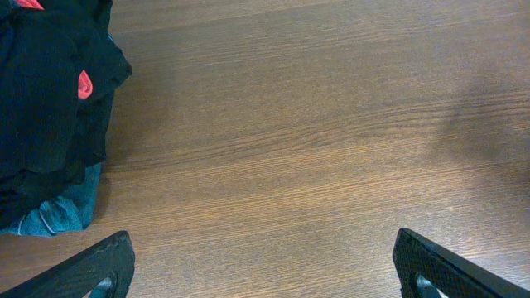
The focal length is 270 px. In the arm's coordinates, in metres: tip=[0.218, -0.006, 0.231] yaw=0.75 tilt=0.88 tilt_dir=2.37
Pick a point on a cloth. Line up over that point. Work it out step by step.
Cloth: at (61, 216)
Where the gripper would land: (276, 262)
Error right in the picture ~ -0.245 m
Error up in the picture ~ 0.044 m
Picture right, in the arm's axes = (cos(yaw), sin(yaw)) = (cos(0.75), sin(0.75)) = (0.732, 0.682)
Picture up, in the arm's axes = (-sin(yaw), cos(yaw)) = (-0.682, 0.732)
Move = error right * picture right + error up * picture up = -0.245 * (0.732, 0.682) + 0.044 * (-0.682, 0.732) = (-0.209, -0.135) m
New position = tip + move = (0.218, -0.006) + (-0.209, -0.135) = (0.009, -0.141) m
Length of the move = sqrt((-0.209)**2 + (-0.135)**2) = 0.249 m
Lined up to begin with (within 0.02 m)? 0.249 >= 0.02, so no
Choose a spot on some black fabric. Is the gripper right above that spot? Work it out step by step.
Black fabric: at (55, 44)
Where the gripper would land: (276, 262)
Error right in the picture ~ -0.228 m
Error up in the picture ~ 0.204 m
Picture right, in the arm's axes = (cos(yaw), sin(yaw)) = (cos(0.75), sin(0.75)) = (0.732, 0.682)
Picture up, in the arm's axes = (-sin(yaw), cos(yaw)) = (-0.682, 0.732)
Move = error right * picture right + error up * picture up = -0.228 * (0.732, 0.682) + 0.204 * (-0.682, 0.732) = (-0.306, -0.006) m
New position = tip + move = (0.218, -0.006) + (-0.306, -0.006) = (-0.088, -0.012) m
Length of the move = sqrt((-0.306)**2 + (-0.006)**2) = 0.306 m
Lined up (within 0.02 m)? 0.306 >= 0.02, so no
